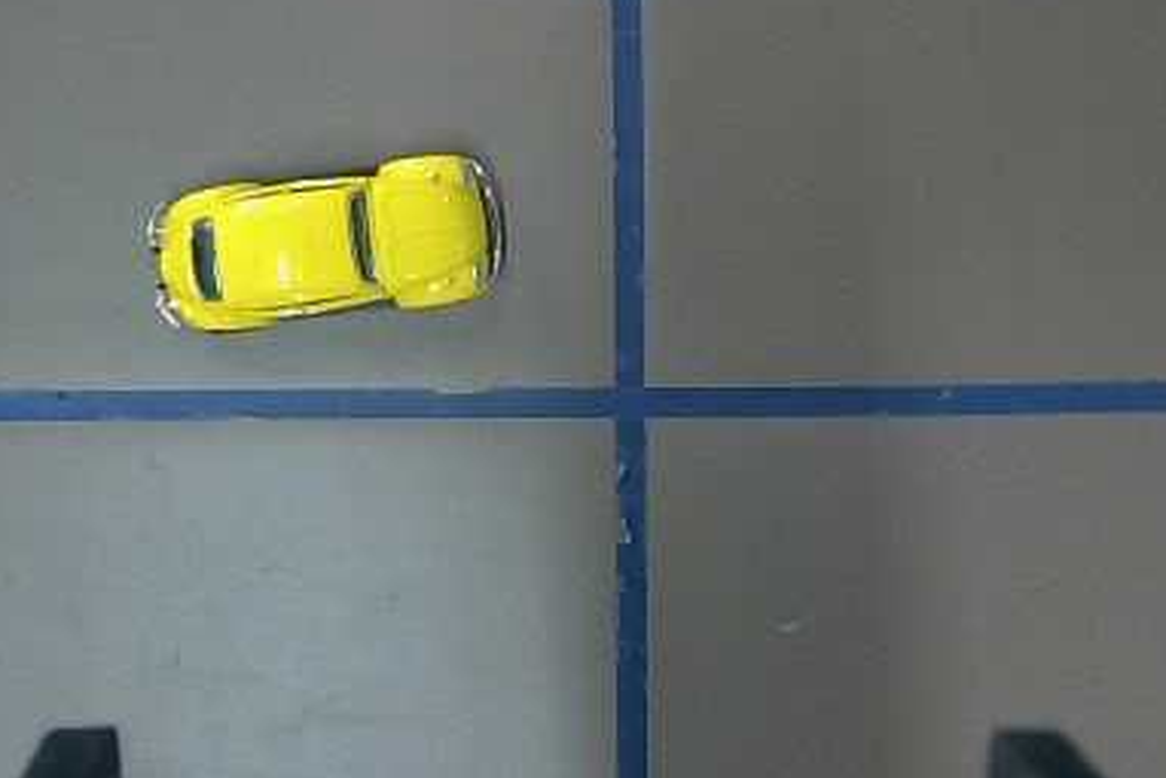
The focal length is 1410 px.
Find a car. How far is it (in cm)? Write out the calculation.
Position in the image: (407, 233)
Opposite edges: (153, 265), (502, 221)
Span in pixels = √((502 − 153)² + (265 − 221)²) = 352 px
Physical span ≈ 11.4 cm
Depth = focal length × physical span ÷ span in pixels = 1410 × 11.4 ÷ 352 = 45.7 cm
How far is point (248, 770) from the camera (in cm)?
47.6
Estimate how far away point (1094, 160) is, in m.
0.454
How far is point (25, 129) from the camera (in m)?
0.474
